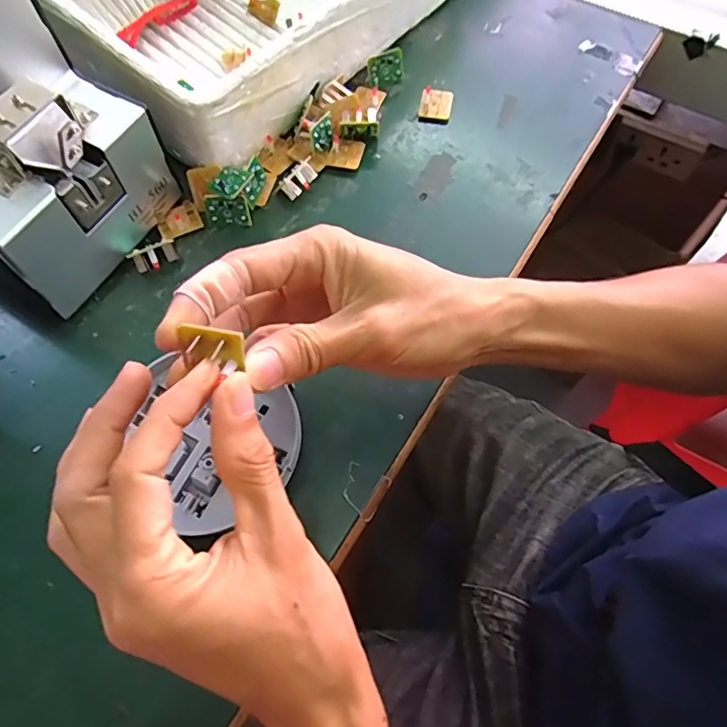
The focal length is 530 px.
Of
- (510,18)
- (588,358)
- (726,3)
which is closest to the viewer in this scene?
(588,358)

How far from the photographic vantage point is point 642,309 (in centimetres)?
28.3

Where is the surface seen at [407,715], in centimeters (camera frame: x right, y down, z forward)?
(3.6, 28.7, 42.9)

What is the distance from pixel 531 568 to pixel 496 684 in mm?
96

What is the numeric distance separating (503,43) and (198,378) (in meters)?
0.43

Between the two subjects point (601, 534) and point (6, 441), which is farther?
point (601, 534)

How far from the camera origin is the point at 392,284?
0.22 meters

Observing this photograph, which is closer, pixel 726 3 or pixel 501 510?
pixel 501 510

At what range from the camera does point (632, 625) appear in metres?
0.33

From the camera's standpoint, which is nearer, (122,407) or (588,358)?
(122,407)

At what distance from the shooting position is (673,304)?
28.9 centimetres

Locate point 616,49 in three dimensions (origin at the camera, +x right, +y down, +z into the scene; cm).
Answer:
(21.5, -26.7, 44.7)

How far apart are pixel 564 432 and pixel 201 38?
0.49 meters

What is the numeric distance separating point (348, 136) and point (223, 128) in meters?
0.10

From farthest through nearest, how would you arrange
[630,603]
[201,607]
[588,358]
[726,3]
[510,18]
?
[726,3], [510,18], [630,603], [588,358], [201,607]

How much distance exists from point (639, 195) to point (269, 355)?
0.76 metres

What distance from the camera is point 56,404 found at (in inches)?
12.70

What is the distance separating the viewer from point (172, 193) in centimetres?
37.1

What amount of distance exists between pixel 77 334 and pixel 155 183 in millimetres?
112

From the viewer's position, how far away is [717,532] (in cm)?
38.2

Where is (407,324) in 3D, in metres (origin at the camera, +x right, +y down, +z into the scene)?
(0.018, -0.016, 0.220)

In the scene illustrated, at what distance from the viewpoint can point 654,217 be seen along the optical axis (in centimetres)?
78.1

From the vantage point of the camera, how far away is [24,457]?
0.31 meters
